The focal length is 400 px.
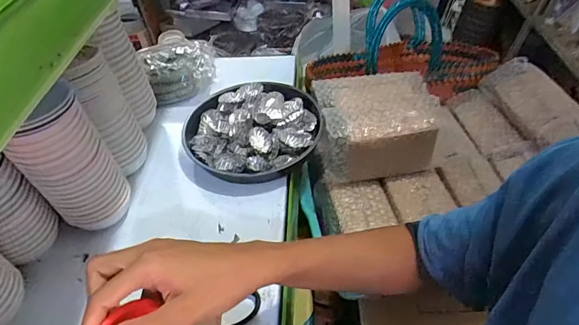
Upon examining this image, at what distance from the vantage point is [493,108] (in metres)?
0.71

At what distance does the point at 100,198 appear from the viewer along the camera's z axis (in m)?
0.50

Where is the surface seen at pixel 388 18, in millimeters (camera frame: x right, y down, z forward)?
(168, -243, 672)

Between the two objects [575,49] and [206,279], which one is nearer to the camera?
[206,279]

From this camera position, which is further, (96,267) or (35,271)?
(35,271)

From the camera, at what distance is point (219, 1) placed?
217.2cm

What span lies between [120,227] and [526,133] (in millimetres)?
632

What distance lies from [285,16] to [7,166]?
73.19 inches

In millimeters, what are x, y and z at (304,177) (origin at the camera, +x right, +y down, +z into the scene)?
(24, 25, 651)

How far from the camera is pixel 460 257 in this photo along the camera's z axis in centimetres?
37.0

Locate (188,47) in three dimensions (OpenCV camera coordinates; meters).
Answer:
(-0.185, -0.210, 0.729)

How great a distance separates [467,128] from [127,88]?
0.56 meters

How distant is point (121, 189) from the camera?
1.705ft

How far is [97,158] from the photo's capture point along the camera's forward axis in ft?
1.58

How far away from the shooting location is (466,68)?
30.32 inches

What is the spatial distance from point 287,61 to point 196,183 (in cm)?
35.1

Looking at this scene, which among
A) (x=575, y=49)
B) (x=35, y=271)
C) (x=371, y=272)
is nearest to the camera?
(x=371, y=272)

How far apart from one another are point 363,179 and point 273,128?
0.519ft

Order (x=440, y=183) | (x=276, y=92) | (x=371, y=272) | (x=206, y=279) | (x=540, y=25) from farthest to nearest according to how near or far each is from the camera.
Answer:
(x=540, y=25) > (x=276, y=92) > (x=440, y=183) > (x=371, y=272) > (x=206, y=279)

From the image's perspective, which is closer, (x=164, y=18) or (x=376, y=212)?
(x=376, y=212)

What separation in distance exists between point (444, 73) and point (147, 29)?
6.792 ft

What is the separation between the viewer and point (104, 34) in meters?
0.54

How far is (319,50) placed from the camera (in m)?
1.35
